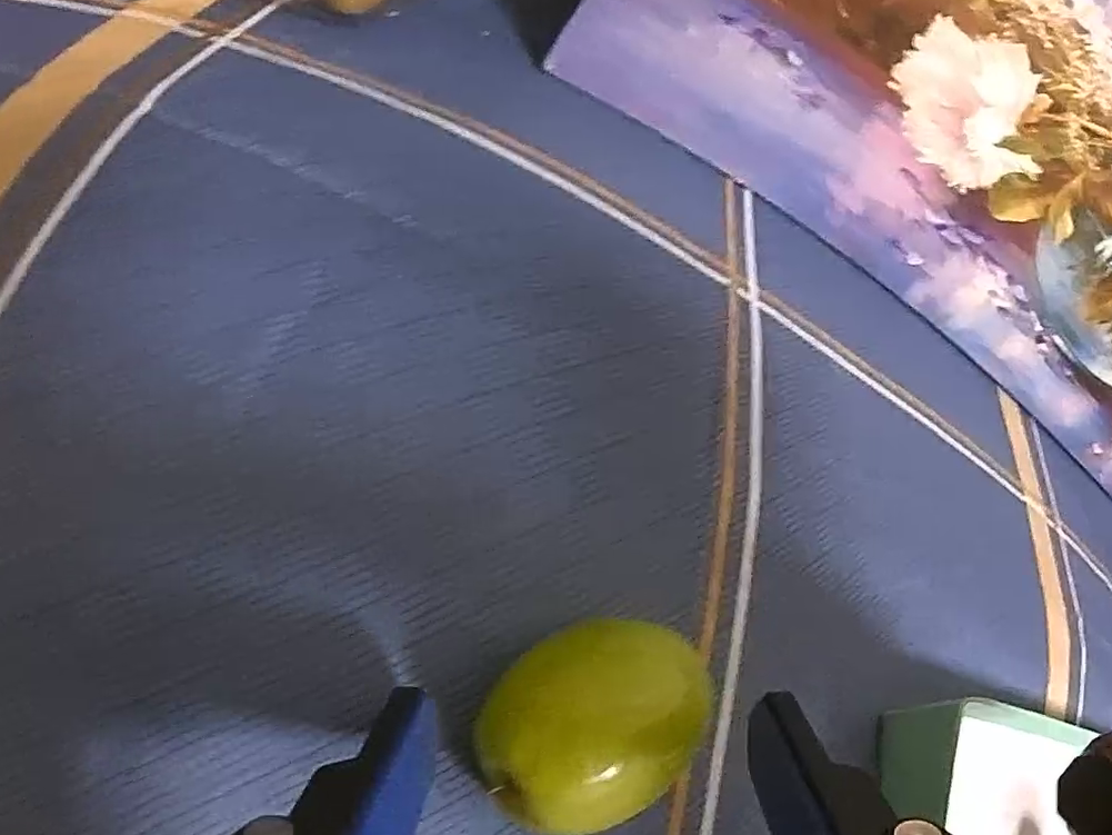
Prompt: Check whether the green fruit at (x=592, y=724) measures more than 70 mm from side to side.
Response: nope

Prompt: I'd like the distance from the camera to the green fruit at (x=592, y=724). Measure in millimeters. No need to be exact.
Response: 115 mm

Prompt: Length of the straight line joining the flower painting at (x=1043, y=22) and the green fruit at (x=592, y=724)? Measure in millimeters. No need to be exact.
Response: 302 mm

